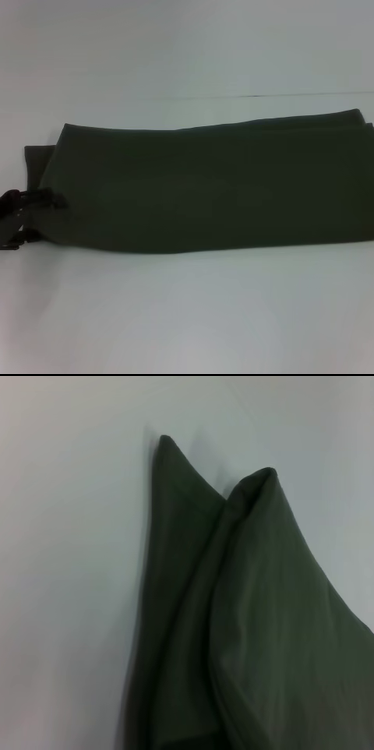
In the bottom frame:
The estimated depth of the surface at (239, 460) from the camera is 33.7cm.
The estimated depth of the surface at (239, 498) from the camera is 29.1cm.
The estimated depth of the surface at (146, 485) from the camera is 24.2cm.
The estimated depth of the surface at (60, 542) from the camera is 18.7cm.
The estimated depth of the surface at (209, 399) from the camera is 32.2cm.
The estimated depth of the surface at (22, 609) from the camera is 16.5cm.
